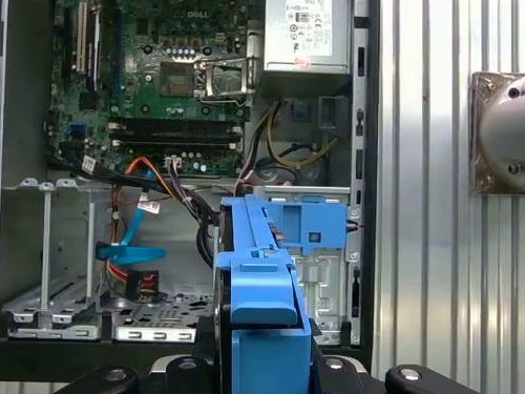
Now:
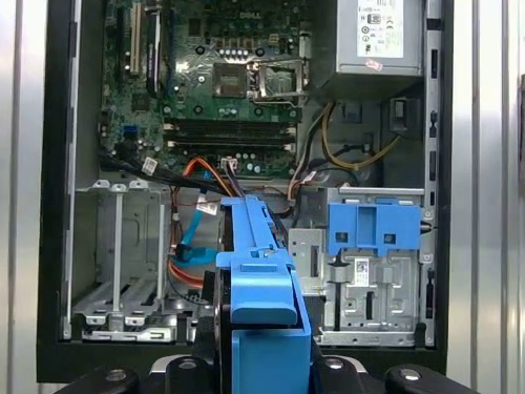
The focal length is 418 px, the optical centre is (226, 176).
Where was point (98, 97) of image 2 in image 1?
[45, 96]
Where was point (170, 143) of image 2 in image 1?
[115, 142]
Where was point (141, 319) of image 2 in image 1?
[68, 317]
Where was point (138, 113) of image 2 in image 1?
[85, 113]
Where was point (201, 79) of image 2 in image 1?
[148, 78]
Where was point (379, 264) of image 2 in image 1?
[305, 263]
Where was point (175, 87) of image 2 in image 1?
[122, 86]
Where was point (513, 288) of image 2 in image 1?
[464, 285]
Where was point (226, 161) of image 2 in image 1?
[170, 160]
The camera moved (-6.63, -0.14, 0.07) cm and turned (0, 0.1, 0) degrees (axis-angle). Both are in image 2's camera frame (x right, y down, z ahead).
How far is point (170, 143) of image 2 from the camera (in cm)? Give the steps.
Match in image 1: (115, 142)
Lens distortion: small
Corrected for the turn = (115, 142) rotated by (0, -0.1, 0) degrees = (114, 142)
Shift in x = 114 − 170 = -56 px
Pixels from centre = 114 − 226 = -112 px
Depth = (focal length × move right − pixels from centre × move ahead) ÷ shift = (418 × (-6.63) − (-112) × 0.07) ÷ (-56) = (-2771.34 − (-7.84)) ÷ (-56) = -2763.5 ÷ (-56) = 49.3 cm
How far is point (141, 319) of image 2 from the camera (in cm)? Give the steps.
Match in image 1: (68, 317)
Lens distortion: small
Corrected for the turn = (68, 317) rotated by (0, -0.1, 0) degrees = (67, 317)
Shift in x = 67 − 141 = -74 px
Pixels from centre = 67 − 226 = -159 px
Depth = (focal length × move right − pixels from centre × move ahead) ÷ shift = (418 × (-6.63) − (-159) × 0.07) ÷ (-74) = (-2771.34 − (-11.13)) ÷ (-74) = -2760.21 ÷ (-74) = 37.3 cm
